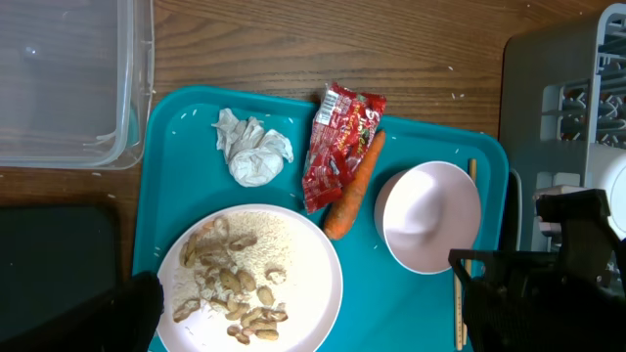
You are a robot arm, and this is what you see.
### Which way should the white bowl near column 426, row 209 slide to get farther from the centre of the photo, right or left?
right

### If the left side of the image is trimmed away right up to the gripper, is the white tissue near column 255, row 150 removed?
yes

